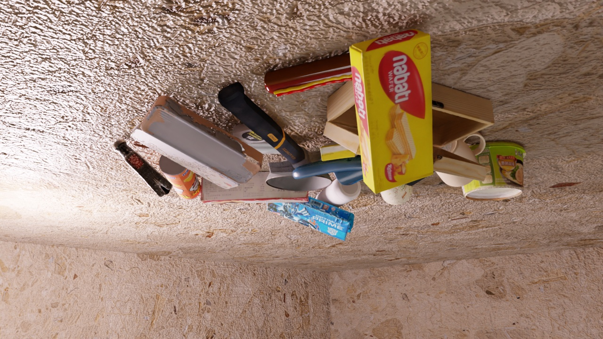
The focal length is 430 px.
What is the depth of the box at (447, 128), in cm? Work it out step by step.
Edge pixels: (329, 96), (482, 129)
Physical span parallel to the image plane ≈ 25.6 cm
Apparent span = √((482 - 329)² + (129 - 96)²) = 157 px
Distance = focal length · physical span / apparent span = 430 · 25.6 / 157 = 70.1 cm
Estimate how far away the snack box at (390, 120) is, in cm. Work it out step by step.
Edge pixels: (388, 34), (404, 184)
Physical span parallel to the image plane ≈ 19.8 cm
Apparent span = √((404 - 388)² + (184 - 34)²) = 151 px
Distance = focal length · physical span / apparent span = 430 · 19.8 / 151 = 56.4 cm
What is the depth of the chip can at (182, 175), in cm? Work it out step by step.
Edge pixels: (162, 155), (193, 198)
Physical span parallel to the image plane ≈ 12.4 cm
Apparent span = √((193 - 162)² + (198 - 155)²) = 53 px
Distance = focal length · physical span / apparent span = 430 · 12.4 / 53 = 100.6 cm
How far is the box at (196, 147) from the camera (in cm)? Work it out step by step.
Edge pixels: (146, 114), (251, 178)
Physical span parallel to the image plane ≈ 22.4 cm
Apparent span = √((251 - 146)² + (178 - 114)²) = 123 px
Distance = focal length · physical span / apparent span = 430 · 22.4 / 123 = 78.3 cm
